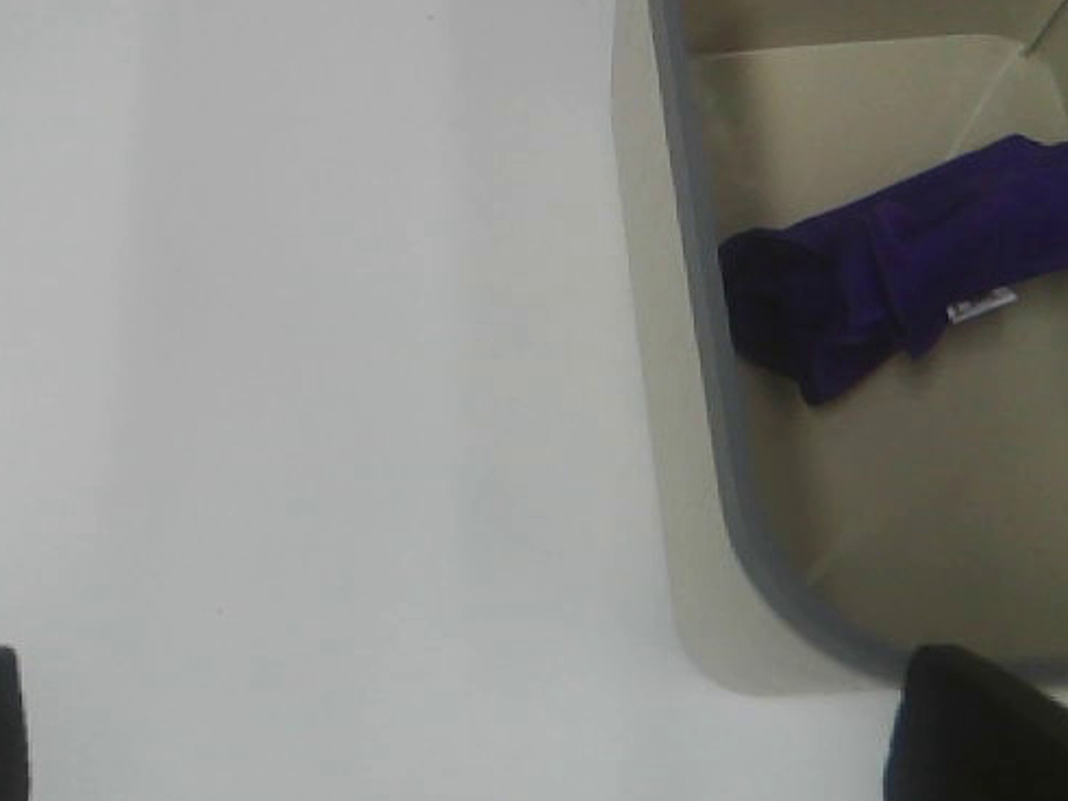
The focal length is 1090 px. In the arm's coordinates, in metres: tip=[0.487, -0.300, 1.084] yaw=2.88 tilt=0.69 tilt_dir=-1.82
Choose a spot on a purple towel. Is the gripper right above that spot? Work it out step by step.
Purple towel: at (916, 264)
Where the gripper would land: (449, 788)
Gap right in the image ~ 0.175 m
Gap up in the image ~ 0.185 m
Image right, in the arm's axes = (cos(yaw), sin(yaw)) = (cos(2.88), sin(2.88)) = (-0.966, 0.259)
Image up, in the arm's axes = (-sin(yaw), cos(yaw)) = (-0.259, -0.966)
Move = gap right * image right + gap up * image up = 0.175 * (-0.966, 0.259) + 0.185 * (-0.259, -0.966) = (-0.217, -0.133) m
Goal = tip + move = (0.487, -0.300) + (-0.217, -0.133) = (0.270, -0.433) m
Distance to move = sqrt((-0.217)**2 + (-0.133)**2) = 0.255 m
Lined up (within 0.02 m)? 0.255 >= 0.02, so no
